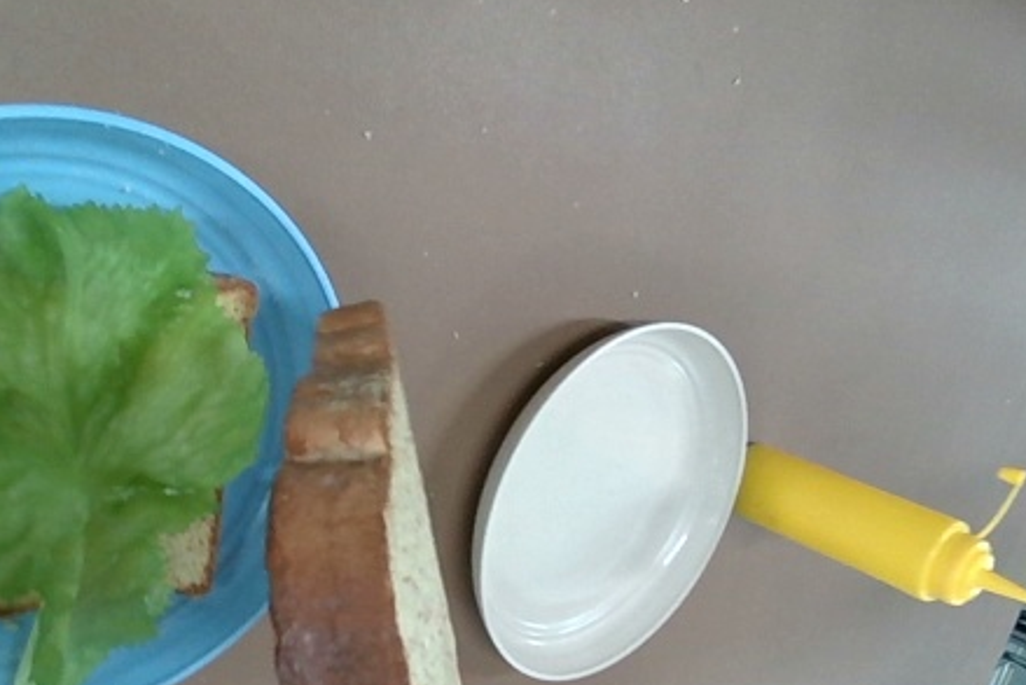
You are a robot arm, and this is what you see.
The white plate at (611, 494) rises 2.1 centimeters from the table.
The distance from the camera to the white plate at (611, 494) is 50.5 centimeters.
